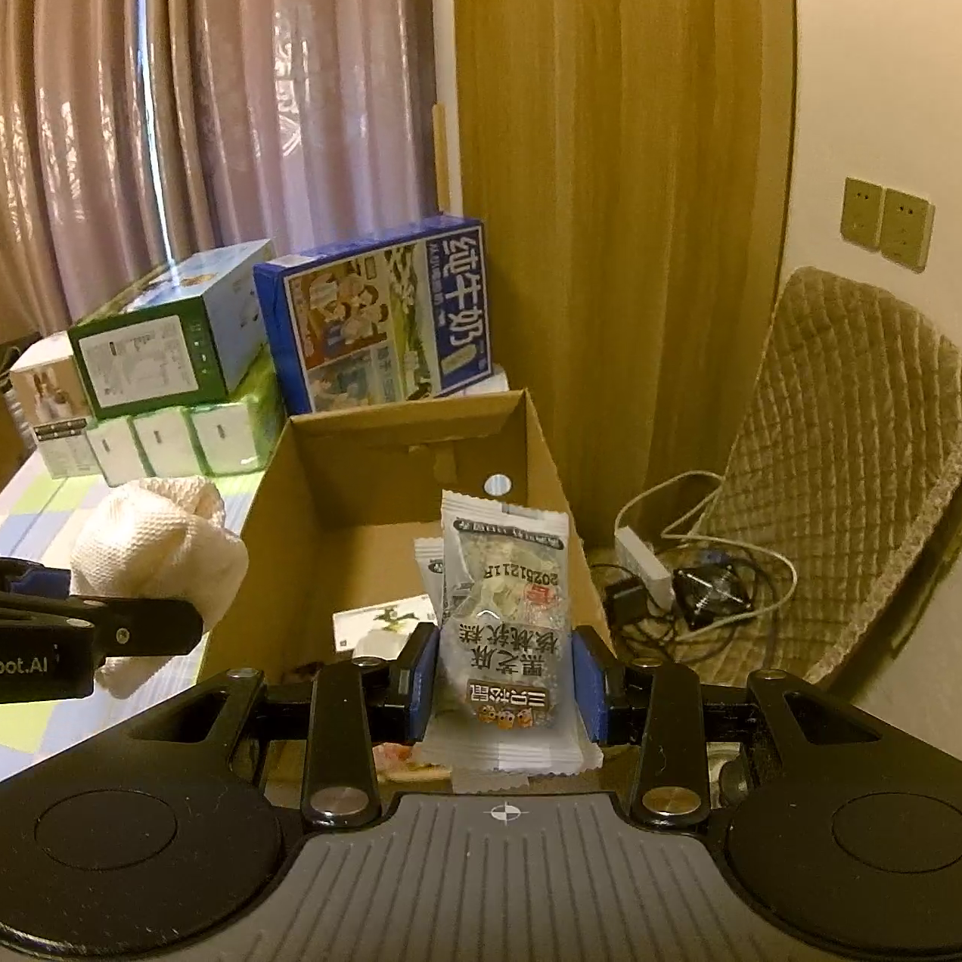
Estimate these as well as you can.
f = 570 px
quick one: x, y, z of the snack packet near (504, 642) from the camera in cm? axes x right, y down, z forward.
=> (0.0, 3.4, 13.5)
